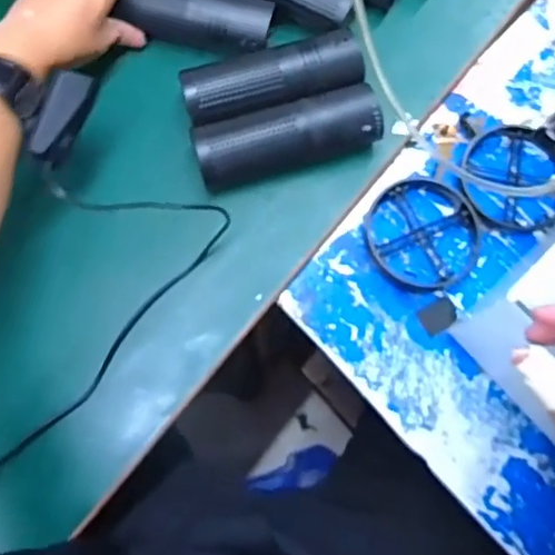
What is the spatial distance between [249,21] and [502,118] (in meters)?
0.265

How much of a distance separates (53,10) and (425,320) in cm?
40.1

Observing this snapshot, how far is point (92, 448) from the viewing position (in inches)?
20.60

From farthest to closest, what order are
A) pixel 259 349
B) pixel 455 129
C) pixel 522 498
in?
pixel 259 349
pixel 455 129
pixel 522 498

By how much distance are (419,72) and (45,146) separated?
0.357 meters

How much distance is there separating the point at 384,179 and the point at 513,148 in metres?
0.128

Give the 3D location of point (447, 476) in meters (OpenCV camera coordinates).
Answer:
(0.133, 0.146, 0.539)

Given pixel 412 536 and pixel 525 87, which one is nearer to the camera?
pixel 412 536

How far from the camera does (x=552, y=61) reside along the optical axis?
0.621 m

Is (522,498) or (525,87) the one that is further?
(525,87)

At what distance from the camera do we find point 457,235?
0.578 meters

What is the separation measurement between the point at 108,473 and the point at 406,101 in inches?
15.91

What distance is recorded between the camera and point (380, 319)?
56.0 cm

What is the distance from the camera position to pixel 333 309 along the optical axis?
562 millimetres

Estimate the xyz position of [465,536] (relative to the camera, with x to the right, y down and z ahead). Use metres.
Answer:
(0.149, 0.193, 0.556)

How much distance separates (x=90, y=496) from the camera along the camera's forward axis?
51.5 cm

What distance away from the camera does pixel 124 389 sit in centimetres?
53.3

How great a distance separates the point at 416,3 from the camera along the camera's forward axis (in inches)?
24.34

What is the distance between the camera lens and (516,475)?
54.0 cm

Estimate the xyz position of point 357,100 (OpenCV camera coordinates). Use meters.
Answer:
(0.070, -0.156, 0.534)

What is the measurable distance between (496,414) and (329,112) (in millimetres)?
280

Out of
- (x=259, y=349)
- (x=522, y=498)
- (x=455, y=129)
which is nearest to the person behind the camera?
(x=522, y=498)

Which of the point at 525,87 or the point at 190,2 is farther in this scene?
the point at 525,87
